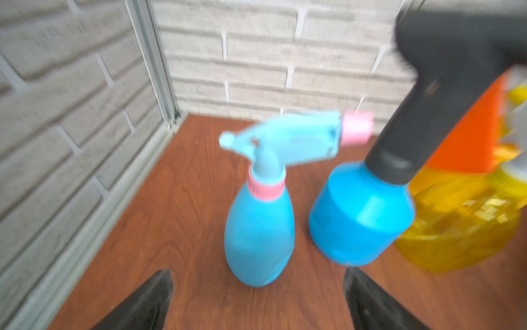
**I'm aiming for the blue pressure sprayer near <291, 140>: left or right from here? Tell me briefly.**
Right!

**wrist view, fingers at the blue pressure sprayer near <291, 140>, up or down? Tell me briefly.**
Up in the wrist-cam view.

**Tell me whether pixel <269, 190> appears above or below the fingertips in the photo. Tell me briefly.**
In the photo, pixel <269, 190> is above the fingertips.

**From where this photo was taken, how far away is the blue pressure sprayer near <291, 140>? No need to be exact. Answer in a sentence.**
It's roughly 110 mm from the lens.

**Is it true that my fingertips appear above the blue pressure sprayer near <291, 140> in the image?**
No.

